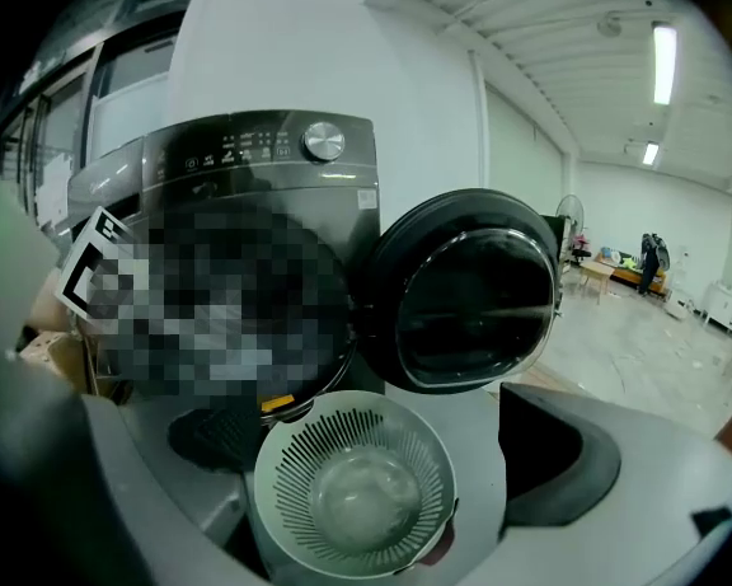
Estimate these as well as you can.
Query: Is the point at <414, 211> in front of the point at <290, 394>, as seen from the camera? Yes or no?
Result: Yes.
Query: Say the depth of the point at <458, 369>.
Result: 34.3 centimetres.
Query: Depth to the point at <347, 150>, please.
Result: 28.0 centimetres.
Query: Say the depth of the point at <367, 233>.
Result: 34.8 centimetres.
Query: What is the true 3D distance from the point at <329, 239> to the point at <414, 211>?
Result: 14.9 centimetres.
Query: distance camera the point at <329, 239>
Result: 32.0 centimetres.
